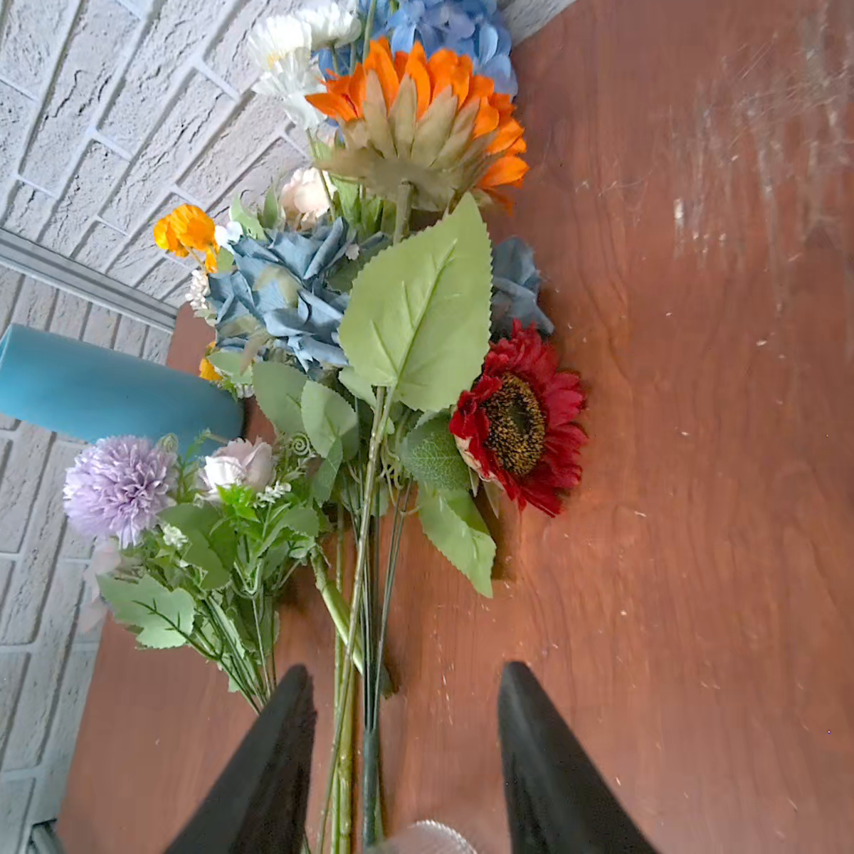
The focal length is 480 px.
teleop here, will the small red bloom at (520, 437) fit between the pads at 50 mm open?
no
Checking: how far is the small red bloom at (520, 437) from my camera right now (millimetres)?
Approximately 240 mm.
